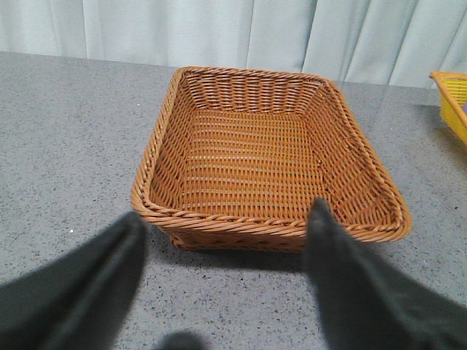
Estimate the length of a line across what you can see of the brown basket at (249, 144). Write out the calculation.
True size ≈ 24.5 cm
Edges: (143, 157), (380, 162)
Apparent size = √((380 - 143)² + (162 - 157)²) = 237 px
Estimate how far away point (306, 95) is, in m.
0.569
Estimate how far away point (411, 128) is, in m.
0.607
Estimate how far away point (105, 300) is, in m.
0.088
